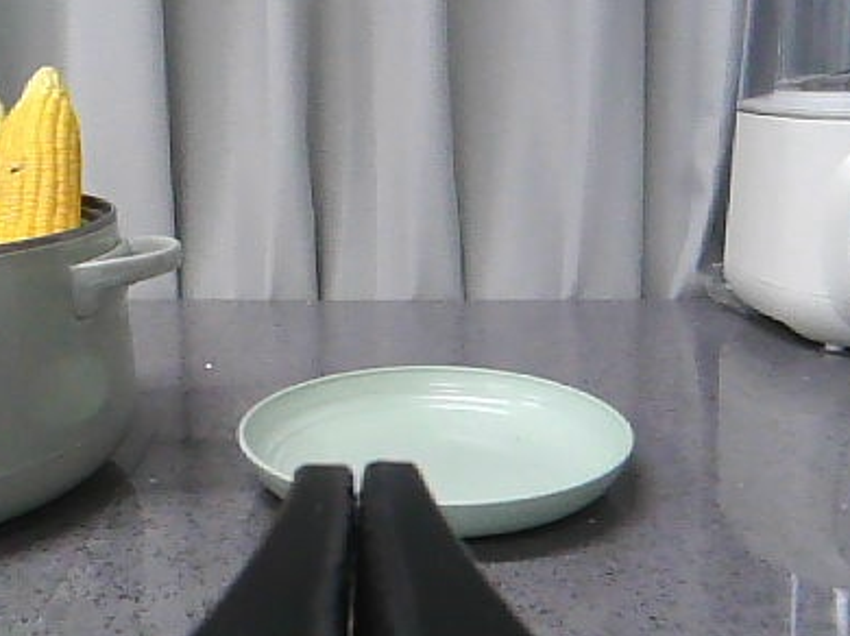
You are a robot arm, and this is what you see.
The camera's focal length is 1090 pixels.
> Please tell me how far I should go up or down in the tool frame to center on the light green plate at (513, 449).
Down: 21.4 cm
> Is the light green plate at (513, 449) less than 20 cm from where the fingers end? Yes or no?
No
